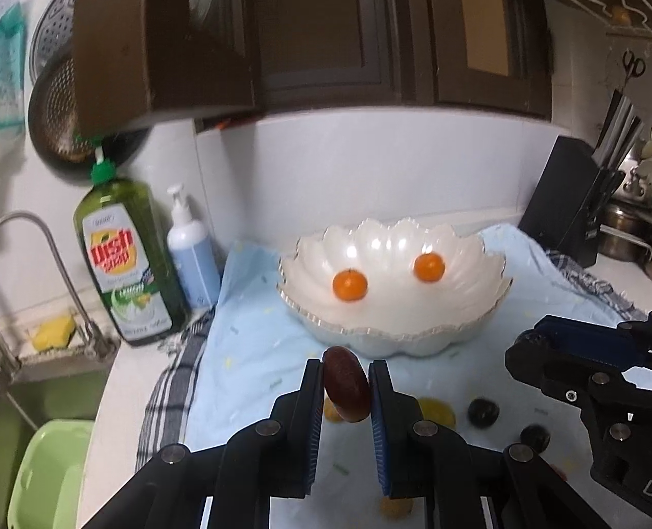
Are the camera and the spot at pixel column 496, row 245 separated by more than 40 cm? yep
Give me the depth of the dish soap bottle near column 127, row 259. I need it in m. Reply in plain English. The camera sees the dish soap bottle near column 127, row 259 at a depth of 0.327 m.
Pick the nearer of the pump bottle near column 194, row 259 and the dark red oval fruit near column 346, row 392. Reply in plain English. Weighing the pump bottle near column 194, row 259 against the dark red oval fruit near column 346, row 392 for camera distance, the nearer is the dark red oval fruit.
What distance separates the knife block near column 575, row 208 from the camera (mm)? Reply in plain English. The camera sees the knife block near column 575, row 208 at a depth of 406 mm.
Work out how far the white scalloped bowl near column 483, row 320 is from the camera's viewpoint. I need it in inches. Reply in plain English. The range from the camera to the white scalloped bowl near column 483, row 320 is 10.6 in.
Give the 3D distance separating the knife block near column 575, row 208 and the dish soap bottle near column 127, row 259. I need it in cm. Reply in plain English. The knife block near column 575, row 208 and the dish soap bottle near column 127, row 259 are 67.1 cm apart.
